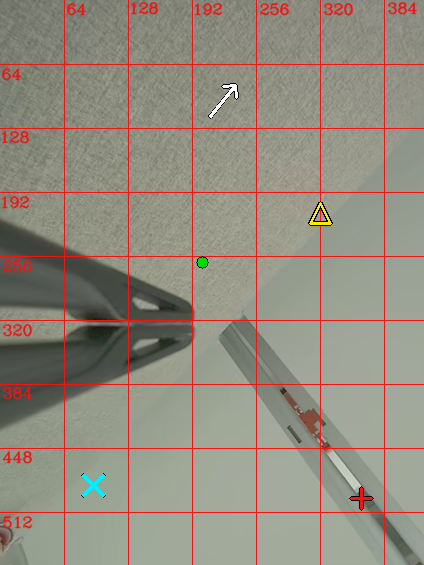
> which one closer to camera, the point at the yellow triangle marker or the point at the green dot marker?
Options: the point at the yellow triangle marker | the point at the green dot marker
the point at the green dot marker
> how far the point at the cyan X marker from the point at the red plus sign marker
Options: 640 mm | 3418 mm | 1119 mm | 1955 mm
640 mm
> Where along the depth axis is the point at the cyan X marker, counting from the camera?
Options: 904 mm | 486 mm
904 mm
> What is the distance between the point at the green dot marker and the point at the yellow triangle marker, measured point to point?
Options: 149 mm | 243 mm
149 mm
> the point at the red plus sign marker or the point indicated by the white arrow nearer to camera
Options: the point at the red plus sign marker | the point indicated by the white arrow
the point indicated by the white arrow
